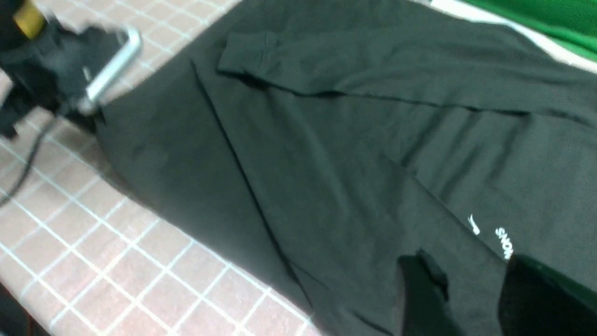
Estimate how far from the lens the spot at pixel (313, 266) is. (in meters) Around 0.425 m
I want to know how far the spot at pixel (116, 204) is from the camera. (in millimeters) Around 470 mm
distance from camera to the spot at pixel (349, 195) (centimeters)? Around 47.4 cm
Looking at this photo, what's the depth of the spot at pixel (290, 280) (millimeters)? Around 419 mm
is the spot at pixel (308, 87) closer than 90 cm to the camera Yes
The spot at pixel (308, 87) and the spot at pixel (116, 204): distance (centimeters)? Around 27.7 cm
